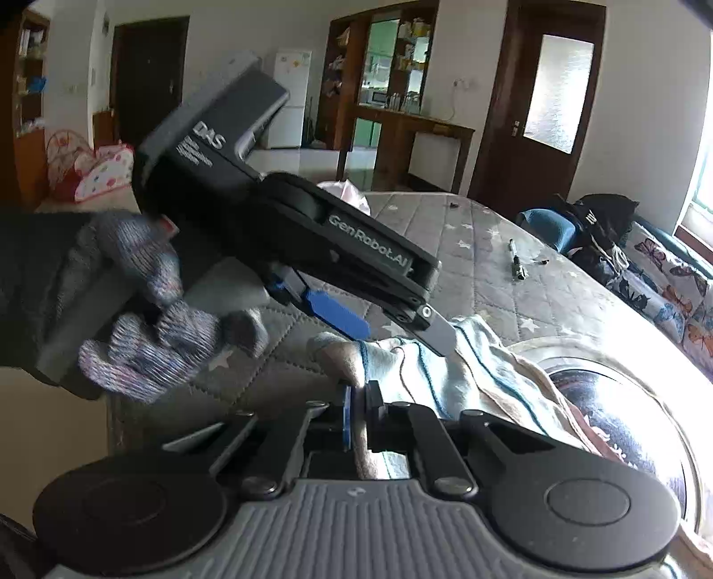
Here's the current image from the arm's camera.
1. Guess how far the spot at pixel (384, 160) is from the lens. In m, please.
3.2
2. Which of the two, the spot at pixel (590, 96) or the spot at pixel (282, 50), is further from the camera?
spot at pixel (282, 50)
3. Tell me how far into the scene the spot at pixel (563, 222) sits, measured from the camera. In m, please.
1.2
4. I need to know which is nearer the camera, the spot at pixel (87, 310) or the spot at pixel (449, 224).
spot at pixel (87, 310)
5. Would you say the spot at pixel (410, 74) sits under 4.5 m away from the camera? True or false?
true
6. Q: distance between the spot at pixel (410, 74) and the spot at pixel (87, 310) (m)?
3.8
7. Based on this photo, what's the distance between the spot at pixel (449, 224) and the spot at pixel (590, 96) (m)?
2.0
